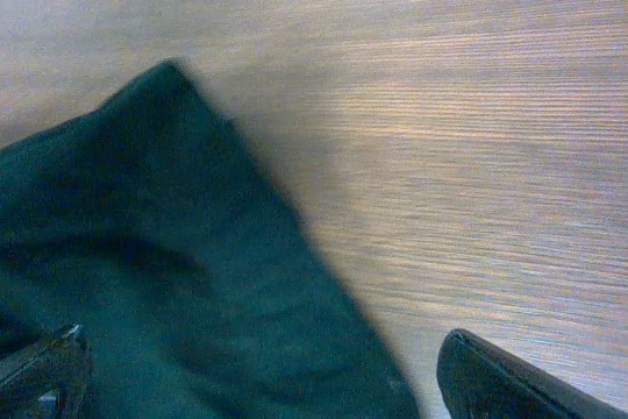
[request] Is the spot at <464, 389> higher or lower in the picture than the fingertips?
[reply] lower
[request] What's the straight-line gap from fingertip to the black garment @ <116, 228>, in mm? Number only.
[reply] 190
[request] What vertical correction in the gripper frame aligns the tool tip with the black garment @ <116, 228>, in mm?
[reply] 48 down
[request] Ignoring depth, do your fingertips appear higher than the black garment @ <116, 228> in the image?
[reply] no
